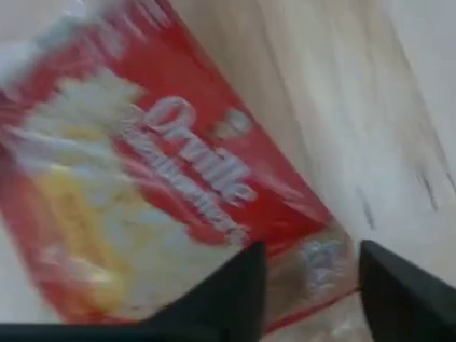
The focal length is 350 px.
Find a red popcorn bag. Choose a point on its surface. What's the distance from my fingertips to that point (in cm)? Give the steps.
Where the fingertips would meet: at (314, 255), depth ≈ 10.9 cm
Red popcorn bag: at (142, 179), depth ≈ 14.3 cm
Forward = object depth − fingertip depth = 14.3 − 10.9 = 3.4 cm
Right of the fingertips ≈ -6.7 cm
Down from the fingertips ≈ -2.5 cm
Total distance = √(forward² + right² + down²) = √(3.4² + (-6.7)² + (-2.5)²) = 7.9 cm
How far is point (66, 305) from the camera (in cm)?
14.1
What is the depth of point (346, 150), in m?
0.148
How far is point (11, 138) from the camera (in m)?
0.149
